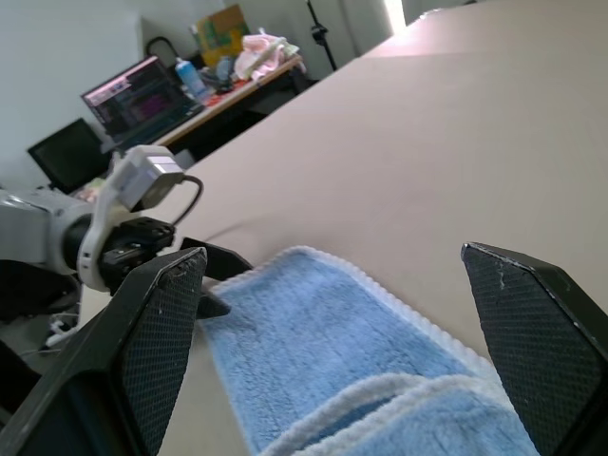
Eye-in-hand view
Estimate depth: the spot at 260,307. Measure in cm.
Roughly 26.1 centimetres from the viewpoint.
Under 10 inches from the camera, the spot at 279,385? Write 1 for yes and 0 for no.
1
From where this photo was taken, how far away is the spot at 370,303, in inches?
I'd say 8.6 inches.
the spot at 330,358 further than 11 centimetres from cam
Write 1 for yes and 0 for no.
1
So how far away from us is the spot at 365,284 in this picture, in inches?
9.2 inches.
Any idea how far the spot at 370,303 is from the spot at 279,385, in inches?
2.7 inches or so.
